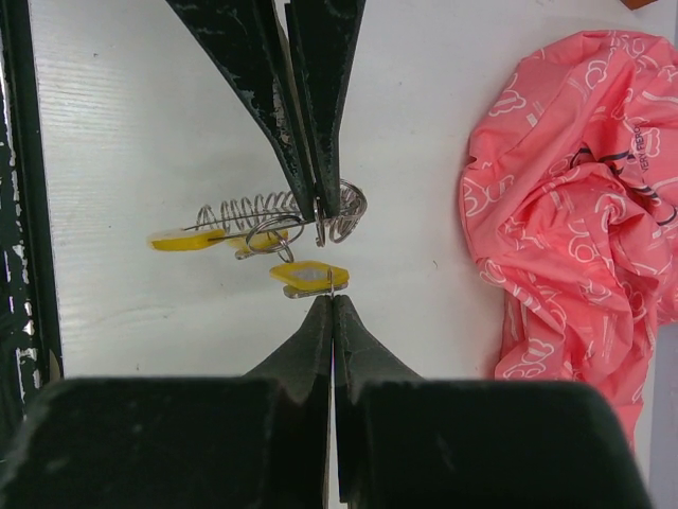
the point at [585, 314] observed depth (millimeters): 428
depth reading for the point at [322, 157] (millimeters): 121
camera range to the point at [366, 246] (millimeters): 361
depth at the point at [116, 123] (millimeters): 271
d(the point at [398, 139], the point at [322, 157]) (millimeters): 262
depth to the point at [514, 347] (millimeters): 409
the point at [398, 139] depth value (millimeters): 366
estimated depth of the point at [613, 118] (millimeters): 413
